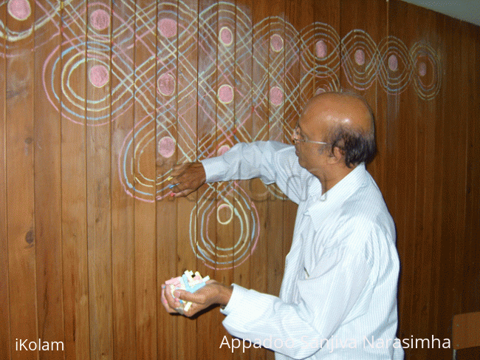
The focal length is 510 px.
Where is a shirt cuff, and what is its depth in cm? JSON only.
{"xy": [234, 299], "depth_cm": 147.4}
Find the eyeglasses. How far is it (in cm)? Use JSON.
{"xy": [299, 138], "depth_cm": 167.0}
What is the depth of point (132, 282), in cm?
186.5
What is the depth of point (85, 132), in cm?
175.8
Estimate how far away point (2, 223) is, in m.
1.652
